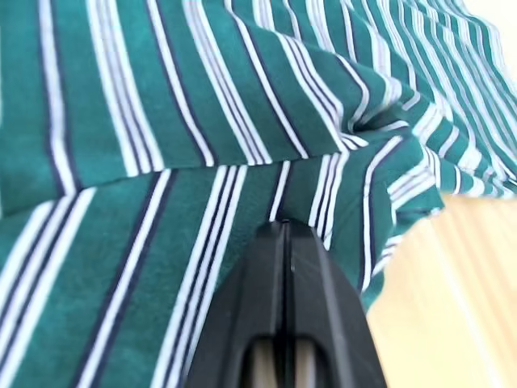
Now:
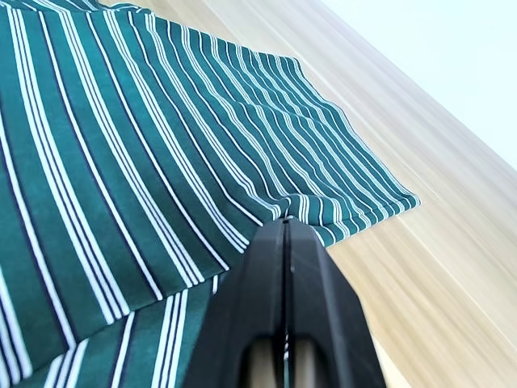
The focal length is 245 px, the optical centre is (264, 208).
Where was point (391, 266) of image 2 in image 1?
out of view
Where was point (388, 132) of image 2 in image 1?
out of view
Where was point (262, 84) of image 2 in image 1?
out of view
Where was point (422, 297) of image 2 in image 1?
out of view
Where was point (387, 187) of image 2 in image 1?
out of view
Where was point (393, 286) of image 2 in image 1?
out of view
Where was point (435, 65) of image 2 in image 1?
out of view
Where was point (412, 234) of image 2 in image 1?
out of view
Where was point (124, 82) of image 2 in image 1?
out of view
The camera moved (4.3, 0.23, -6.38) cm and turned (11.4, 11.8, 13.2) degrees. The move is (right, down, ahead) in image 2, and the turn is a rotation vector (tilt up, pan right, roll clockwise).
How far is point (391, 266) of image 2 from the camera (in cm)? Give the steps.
Match in image 1: out of view, so can't triangulate
Depth ~ 23.5 cm
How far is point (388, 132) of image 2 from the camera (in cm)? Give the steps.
Match in image 1: out of view, so can't triangulate
Depth ~ 41.3 cm
